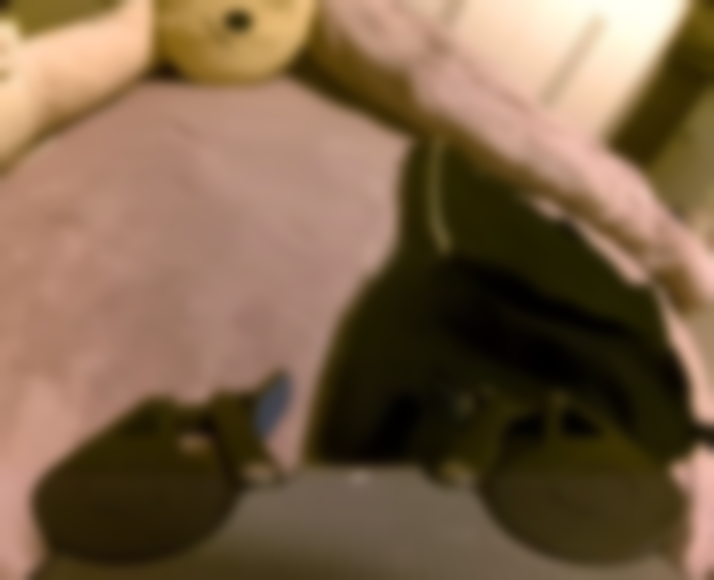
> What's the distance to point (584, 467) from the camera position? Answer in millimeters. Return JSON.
{"result_mm": 53}
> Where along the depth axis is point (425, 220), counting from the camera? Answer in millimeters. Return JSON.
{"result_mm": 308}
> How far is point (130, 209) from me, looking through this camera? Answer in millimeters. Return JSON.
{"result_mm": 214}
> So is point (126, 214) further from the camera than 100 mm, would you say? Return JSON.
{"result": true}
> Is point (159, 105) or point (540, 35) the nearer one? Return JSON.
{"result": "point (159, 105)"}
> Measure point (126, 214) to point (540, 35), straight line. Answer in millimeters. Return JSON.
{"result_mm": 2255}
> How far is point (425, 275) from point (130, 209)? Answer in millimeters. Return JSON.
{"result_mm": 243}
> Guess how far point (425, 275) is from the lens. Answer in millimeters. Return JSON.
{"result_mm": 258}
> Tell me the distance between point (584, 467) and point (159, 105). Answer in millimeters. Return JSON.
{"result_mm": 486}
